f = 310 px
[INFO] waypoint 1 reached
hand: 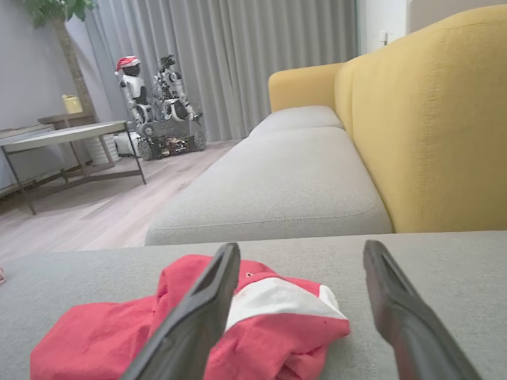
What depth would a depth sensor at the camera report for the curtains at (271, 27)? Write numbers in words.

three hundred fifty-nine centimetres

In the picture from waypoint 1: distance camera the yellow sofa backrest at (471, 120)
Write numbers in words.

forty-six centimetres

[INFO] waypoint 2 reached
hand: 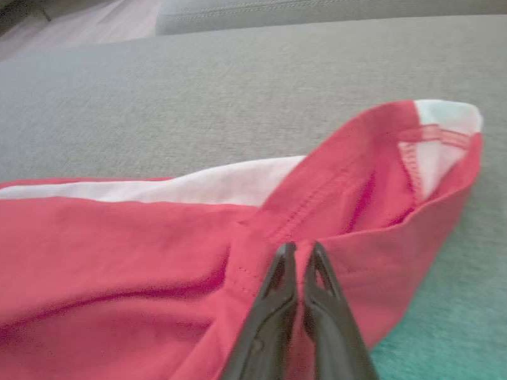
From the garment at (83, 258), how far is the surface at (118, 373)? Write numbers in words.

five centimetres

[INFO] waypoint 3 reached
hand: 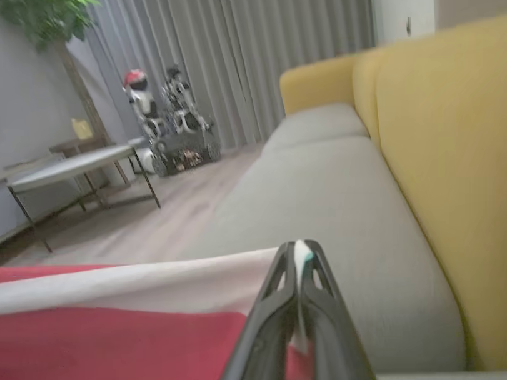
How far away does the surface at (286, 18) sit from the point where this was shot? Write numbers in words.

three hundred thirty-two centimetres

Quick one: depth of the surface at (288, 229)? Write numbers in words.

sixty-six centimetres

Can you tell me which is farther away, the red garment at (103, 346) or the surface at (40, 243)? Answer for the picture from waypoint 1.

the surface at (40, 243)

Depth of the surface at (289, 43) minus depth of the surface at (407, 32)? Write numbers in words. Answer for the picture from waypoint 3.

one hundred fifty-three centimetres

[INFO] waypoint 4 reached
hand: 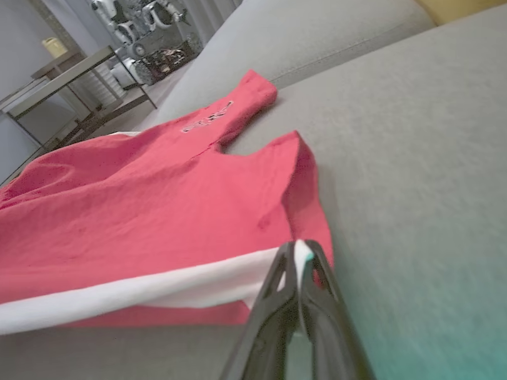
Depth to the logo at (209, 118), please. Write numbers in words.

thirty-two centimetres

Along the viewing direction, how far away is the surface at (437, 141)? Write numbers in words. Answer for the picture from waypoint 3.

fifty-one centimetres

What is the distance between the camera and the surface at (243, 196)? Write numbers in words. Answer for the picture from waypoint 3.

ninety-six centimetres

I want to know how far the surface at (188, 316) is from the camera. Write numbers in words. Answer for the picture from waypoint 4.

fifteen centimetres

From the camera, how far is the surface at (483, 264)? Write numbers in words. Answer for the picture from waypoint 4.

ten centimetres

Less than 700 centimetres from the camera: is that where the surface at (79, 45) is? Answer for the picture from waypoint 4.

yes

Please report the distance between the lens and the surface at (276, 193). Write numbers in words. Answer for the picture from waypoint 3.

eighty-nine centimetres

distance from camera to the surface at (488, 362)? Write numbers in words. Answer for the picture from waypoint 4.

eight centimetres

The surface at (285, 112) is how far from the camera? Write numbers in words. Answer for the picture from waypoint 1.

two hundred fifty-nine centimetres

